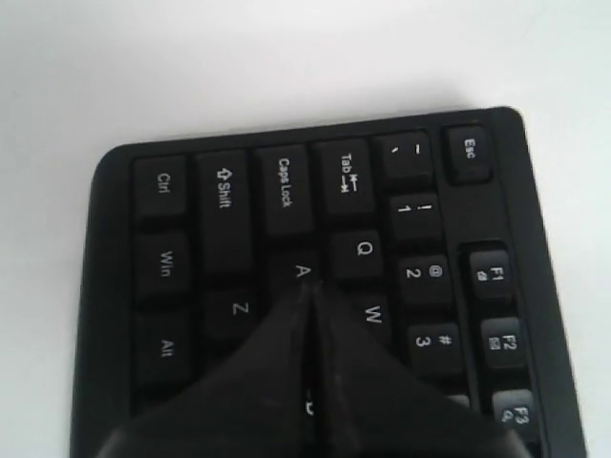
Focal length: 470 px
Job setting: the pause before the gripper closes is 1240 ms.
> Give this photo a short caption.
Black keyboard on a white surface
> Does the key seen at (x=304, y=271) fall at a range of less than 2.3 in from the camera? Answer in JSON.
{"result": false}
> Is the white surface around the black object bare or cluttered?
Bare
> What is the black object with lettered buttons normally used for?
It is used for typing text and commands into a computer.
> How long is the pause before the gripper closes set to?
The pause before the gripper closes is set to 1240 ms.
